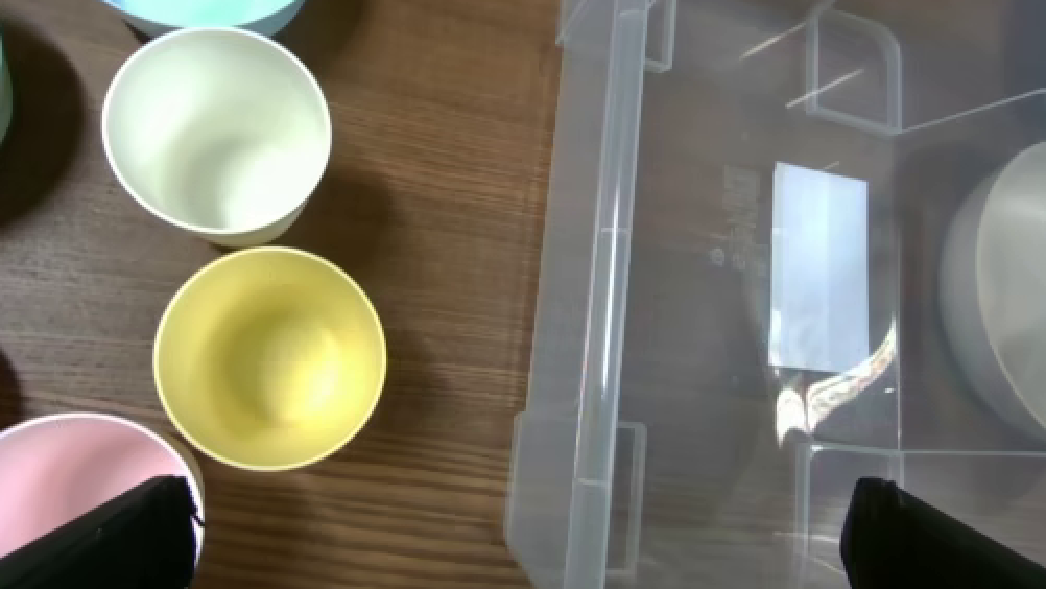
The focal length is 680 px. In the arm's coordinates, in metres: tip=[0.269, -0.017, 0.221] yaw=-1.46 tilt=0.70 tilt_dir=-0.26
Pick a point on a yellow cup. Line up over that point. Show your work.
Yellow cup: pixel (268, 339)
Where the gripper would land: (375, 432)
Error right in the image ≈ -0.050 m
Error up in the image ≈ 0.041 m
Image right, in the arm's axes = (cos(yaw), sin(yaw)) = (cos(-1.46), sin(-1.46)) = (0.111, -0.994)
Image up, in the arm's axes = (-sin(yaw), cos(yaw)) = (0.994, 0.111)
Move = error right × image right + error up × image up = -0.050 × (0.111, -0.994) + 0.041 × (0.994, 0.111) = (0.035, 0.054) m
Goal = tip + move = (0.269, -0.017) + (0.035, 0.054) = (0.304, 0.037) m
Distance to move = √(0.035² + 0.054²) = 0.064 m
Lined up before moving (within 0.02 m)? 0.064 ≥ 0.02, so no
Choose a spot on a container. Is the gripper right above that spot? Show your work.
Container: pixel (817, 36)
Where the gripper would land: (375, 432)
Error right in the image ≈ 0.266 m
Error up in the image ≈ 0.246 m
Image right, in the arm's axes = (cos(yaw), sin(yaw)) = (cos(-1.46), sin(-1.46)) = (0.111, -0.994)
Image up, in the arm's axes = (-sin(yaw), cos(yaw)) = (0.994, 0.111)
Move = error right × image right + error up × image up = 0.266 × (0.111, -0.994) + 0.246 × (0.994, 0.111) = (0.274, -0.237) m
Goal = tip + move = (0.269, -0.017) + (0.274, -0.237) = (0.543, -0.254) m
Distance to move = √(0.274² + (-0.237)²) = 0.362 m
Lined up (within 0.02 m)? 0.362 ≥ 0.02, so no
